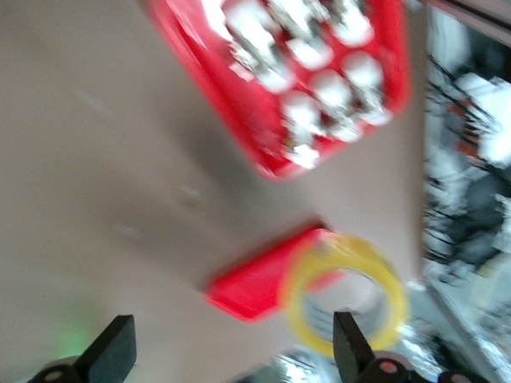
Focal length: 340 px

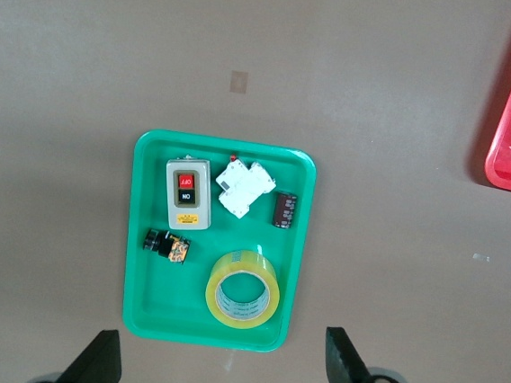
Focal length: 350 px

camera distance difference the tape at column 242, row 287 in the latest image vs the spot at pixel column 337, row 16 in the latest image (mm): 75
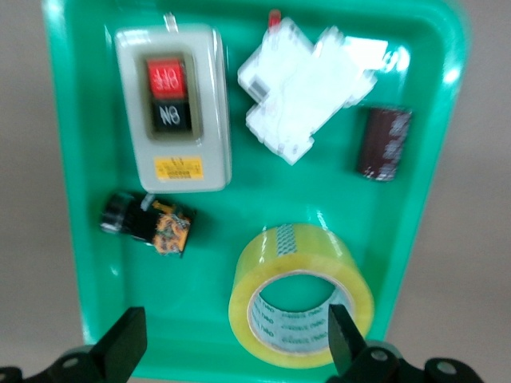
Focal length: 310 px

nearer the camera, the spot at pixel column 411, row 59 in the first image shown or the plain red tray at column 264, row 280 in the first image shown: spot at pixel column 411, row 59 in the first image shown
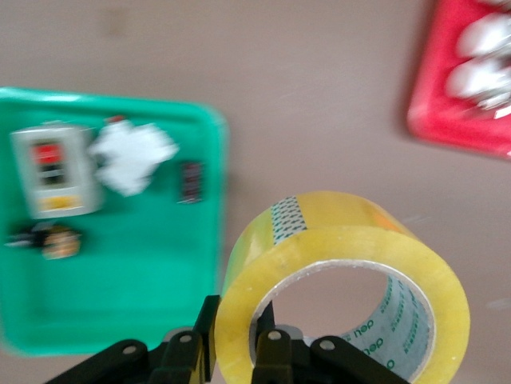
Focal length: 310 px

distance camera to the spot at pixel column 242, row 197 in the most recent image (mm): 415
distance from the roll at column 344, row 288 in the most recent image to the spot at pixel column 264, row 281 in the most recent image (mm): 388
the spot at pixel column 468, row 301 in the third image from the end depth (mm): 579
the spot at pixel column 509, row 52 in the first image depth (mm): 486
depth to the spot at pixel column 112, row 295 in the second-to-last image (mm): 276
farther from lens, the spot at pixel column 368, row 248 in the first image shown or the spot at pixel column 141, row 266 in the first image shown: spot at pixel column 141, row 266 in the first image shown
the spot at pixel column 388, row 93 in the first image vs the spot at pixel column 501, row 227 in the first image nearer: spot at pixel column 388, row 93 in the first image
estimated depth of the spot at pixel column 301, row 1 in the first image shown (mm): 374
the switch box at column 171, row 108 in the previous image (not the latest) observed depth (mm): 181
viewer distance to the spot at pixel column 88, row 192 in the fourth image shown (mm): 341
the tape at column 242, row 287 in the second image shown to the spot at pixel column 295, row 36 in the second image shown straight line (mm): 390
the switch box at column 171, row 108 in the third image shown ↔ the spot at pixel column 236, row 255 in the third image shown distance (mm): 144
